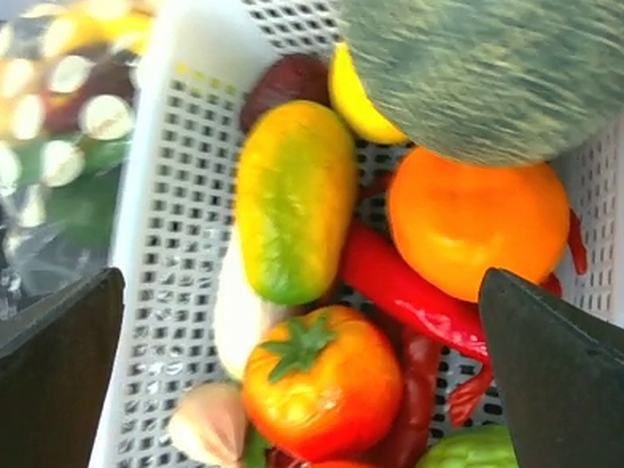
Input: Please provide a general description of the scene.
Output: The view looks down on an assortment of colourful items resembling fruit and vegetables, gathered in a pale container with many small holes. Red, orange, yellow and green items lie close together, and a large grey-green textured object fills the upper right. Dark gripper parts intrude from the left and right edges.
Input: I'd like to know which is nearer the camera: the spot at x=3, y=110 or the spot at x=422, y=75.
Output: spot at x=422, y=75
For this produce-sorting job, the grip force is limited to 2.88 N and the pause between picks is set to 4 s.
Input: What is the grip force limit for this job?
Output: 2.88 N
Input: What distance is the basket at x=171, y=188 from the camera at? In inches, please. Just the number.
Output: 14.4
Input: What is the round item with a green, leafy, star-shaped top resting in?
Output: It is resting in a white perforated basket.
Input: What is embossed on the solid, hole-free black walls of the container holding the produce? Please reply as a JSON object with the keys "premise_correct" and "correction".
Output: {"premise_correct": false, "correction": "The container is white, and its walls are perforated with many small holes."}
